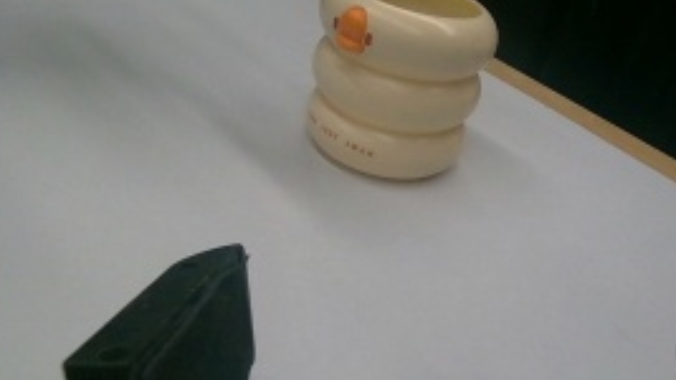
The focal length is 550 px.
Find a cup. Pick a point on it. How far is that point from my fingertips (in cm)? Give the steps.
Where the fingertips would meet: pixel (460, 270), depth ~ 11.2 cm
Cup: pixel (403, 51), depth ~ 28.2 cm
Forward = object depth - fingertip depth = 28.2 - 11.2 = 17.0 cm
Right of the fingertips ~ -1.5 cm
Down from the fingertips ~ -10.2 cm
Total distance = sqrt(forward**2 + right**2 + down**2) = sqrt(17.0**2 + (-1.5)**2 + (-10.2)**2) = 19.9 cm
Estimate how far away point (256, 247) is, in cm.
26.4
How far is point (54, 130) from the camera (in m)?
0.29
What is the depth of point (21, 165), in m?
0.27
